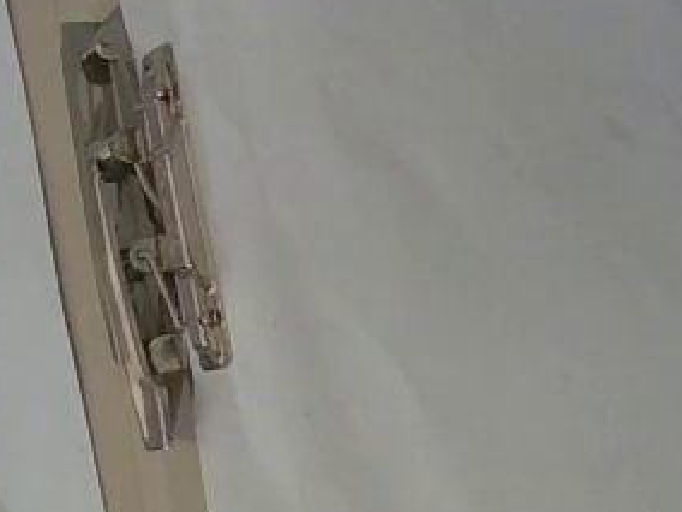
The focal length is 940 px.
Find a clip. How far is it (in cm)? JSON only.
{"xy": [147, 234], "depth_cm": 21.9}
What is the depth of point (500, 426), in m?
0.156
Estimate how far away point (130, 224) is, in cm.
22.0
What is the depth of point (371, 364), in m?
0.175
